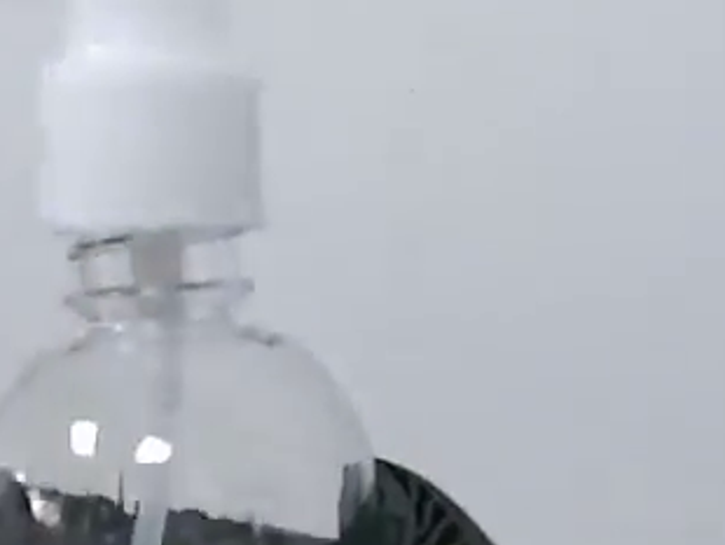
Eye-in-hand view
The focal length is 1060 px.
<question>Is it more than 730 mm from the camera to the surface at (698, 356)? Return a boolean.</question>
<answer>false</answer>
<question>So how far away from us is the surface at (674, 316) in this picture in mm? No need to be exact. Leave out the unit.</question>
<answer>355</answer>
<question>The surface at (300, 162) is how far from the camera in mm? No need to be exact. Leave out the unit.</question>
<answer>401</answer>
<question>depth of the surface at (648, 457)
Use mm. No need to be exact. Leave out the unit.</question>
<answer>366</answer>
